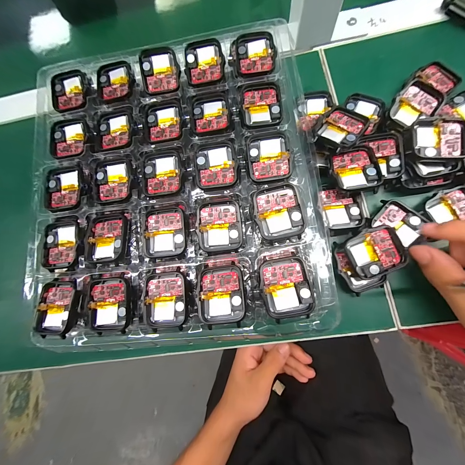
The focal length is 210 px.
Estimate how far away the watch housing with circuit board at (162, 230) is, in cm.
18.3
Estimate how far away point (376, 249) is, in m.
0.171
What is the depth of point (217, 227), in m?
0.175
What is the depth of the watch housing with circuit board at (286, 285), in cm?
16.6
